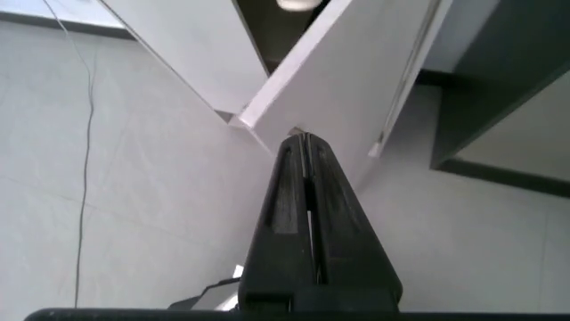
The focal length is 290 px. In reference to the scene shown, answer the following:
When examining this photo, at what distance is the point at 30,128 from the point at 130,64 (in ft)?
1.99

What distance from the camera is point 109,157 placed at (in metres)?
1.26

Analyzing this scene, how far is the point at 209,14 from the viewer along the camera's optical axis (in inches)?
17.22

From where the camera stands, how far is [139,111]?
126.4 cm

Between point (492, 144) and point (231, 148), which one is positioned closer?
point (492, 144)

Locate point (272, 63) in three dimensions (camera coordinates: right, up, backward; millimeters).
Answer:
(-23, 234, -719)

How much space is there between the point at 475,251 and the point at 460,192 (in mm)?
186

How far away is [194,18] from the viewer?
45.6cm

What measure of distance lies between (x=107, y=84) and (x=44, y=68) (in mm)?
406

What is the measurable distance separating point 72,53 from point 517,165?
1.81 m

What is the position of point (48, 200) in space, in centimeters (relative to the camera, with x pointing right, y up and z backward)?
(-105.2, -19.0, -130.8)

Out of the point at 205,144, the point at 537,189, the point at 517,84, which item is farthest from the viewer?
the point at 205,144

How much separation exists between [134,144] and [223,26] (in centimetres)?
95.7

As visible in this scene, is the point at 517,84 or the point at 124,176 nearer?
the point at 517,84

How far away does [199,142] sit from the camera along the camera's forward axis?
1168 millimetres

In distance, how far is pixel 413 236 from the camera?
931mm

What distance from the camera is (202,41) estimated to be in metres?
0.52

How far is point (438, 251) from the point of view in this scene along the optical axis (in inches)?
35.76

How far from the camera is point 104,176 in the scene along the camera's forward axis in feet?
4.11

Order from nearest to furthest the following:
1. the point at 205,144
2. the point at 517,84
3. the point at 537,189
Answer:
the point at 517,84, the point at 537,189, the point at 205,144

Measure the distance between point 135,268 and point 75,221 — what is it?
372mm

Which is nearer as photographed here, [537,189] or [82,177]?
[537,189]

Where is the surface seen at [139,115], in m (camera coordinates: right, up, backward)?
(-0.615, 0.186, -1.260)
